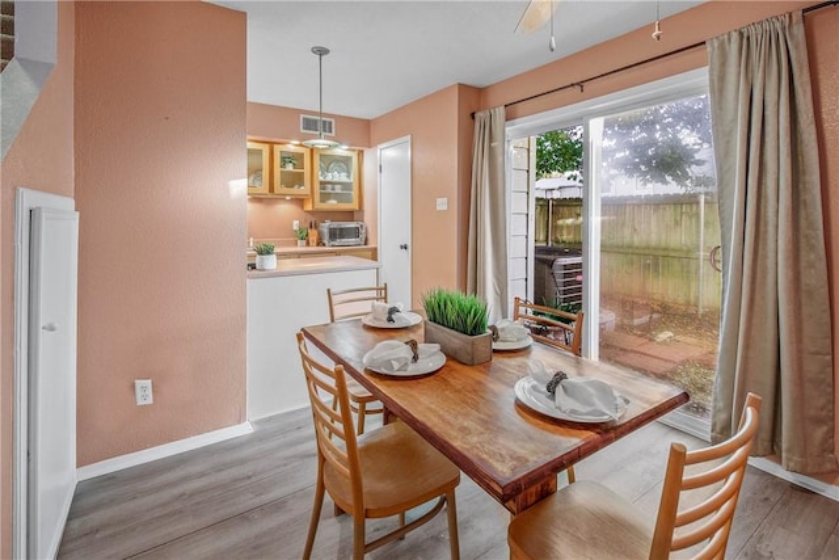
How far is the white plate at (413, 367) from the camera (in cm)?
150.5
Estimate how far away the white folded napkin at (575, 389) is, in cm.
118.8
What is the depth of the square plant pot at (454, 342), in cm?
160.1
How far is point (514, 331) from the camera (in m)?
1.816
